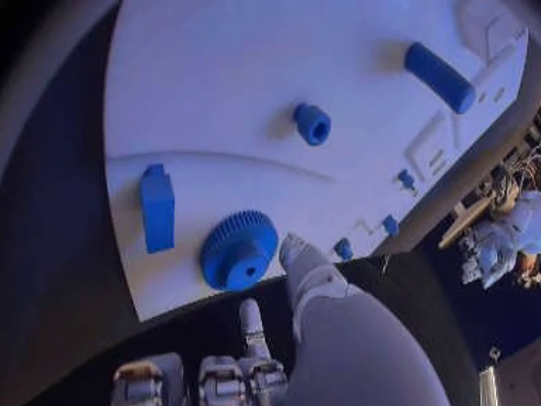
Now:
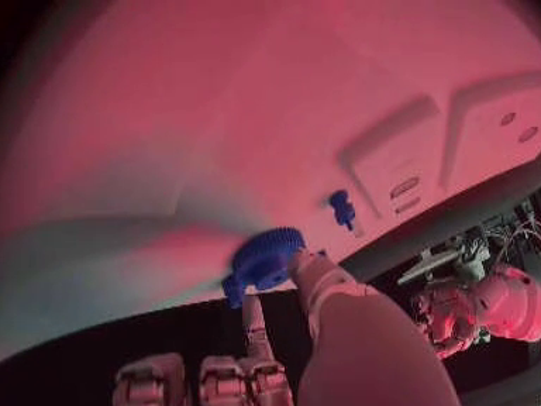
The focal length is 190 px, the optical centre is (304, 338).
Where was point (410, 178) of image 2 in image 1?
[438, 151]
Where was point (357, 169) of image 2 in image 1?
[413, 155]
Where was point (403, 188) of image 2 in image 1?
[436, 158]
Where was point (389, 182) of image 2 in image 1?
[428, 157]
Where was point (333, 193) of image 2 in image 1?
[400, 172]
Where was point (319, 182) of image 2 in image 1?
[395, 167]
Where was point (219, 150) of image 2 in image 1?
[366, 156]
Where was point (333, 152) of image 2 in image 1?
[402, 151]
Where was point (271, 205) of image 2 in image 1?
[374, 184]
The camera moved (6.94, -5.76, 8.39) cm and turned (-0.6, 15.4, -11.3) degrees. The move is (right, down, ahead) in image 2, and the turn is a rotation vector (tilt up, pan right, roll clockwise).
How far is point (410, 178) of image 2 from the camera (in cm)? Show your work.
In image 1: (438, 151)
Lens distortion: too large to triangulate
Depth ≈ 10.5 cm
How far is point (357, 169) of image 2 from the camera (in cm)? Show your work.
In image 1: (413, 155)
Lens distortion: too large to triangulate
Depth ≈ 8.5 cm
